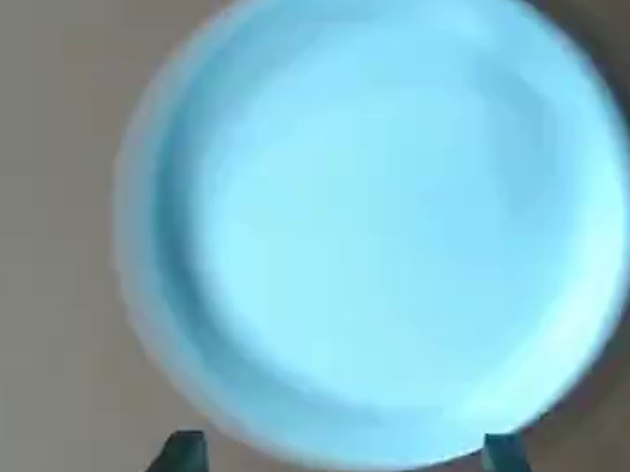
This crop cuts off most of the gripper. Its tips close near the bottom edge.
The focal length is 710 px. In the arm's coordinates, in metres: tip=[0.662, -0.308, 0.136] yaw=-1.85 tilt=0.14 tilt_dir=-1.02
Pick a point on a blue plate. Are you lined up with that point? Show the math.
Blue plate: at (382, 215)
Going straight down, the gripper lands at: (339, 346)
Gap right in the image ≈ 0.017 m
Gap up in the image ≈ 0.050 m
Image right, in the arm's axes = (cos(yaw), sin(yaw)) = (cos(-1.85), sin(-1.85)) = (-0.276, -0.961)
Image up, in the arm's axes = (-sin(yaw), cos(yaw)) = (0.961, -0.276)
Move = gap right × image right + gap up × image up = 0.017 × (-0.276, -0.961) + 0.050 × (0.961, -0.276) = (0.043, -0.030) m
New position = tip + move = (0.662, -0.308) + (0.043, -0.030) = (0.705, -0.338) m
Distance to move = √(0.043² + (-0.030)²) = 0.052 m
Lined up (within 0.02 m)? 0.052 ≥ 0.02, so no
